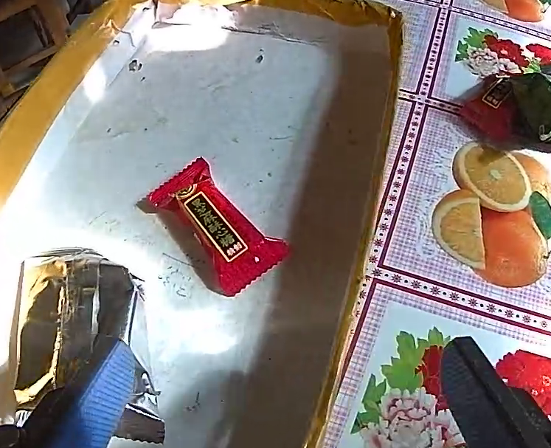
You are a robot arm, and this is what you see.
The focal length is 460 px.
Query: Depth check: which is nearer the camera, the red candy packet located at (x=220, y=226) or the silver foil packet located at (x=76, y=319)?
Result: Closer: the silver foil packet
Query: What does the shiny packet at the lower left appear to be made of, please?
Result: It appears to be made of silver, metallic foil.
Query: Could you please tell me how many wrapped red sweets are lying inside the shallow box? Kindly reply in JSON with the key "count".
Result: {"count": 1}
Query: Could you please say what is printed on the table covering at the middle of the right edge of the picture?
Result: Oranges, some cut open
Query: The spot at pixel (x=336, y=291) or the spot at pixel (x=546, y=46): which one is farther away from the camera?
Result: The spot at pixel (x=546, y=46) lies farther out.
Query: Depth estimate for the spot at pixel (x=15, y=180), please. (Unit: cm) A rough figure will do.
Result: 22 cm, roughly.
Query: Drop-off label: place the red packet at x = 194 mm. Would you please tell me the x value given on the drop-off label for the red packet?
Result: The label gives an x value of 194 mm.
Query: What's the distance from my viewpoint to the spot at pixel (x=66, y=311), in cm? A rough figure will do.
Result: 18 cm, roughly.
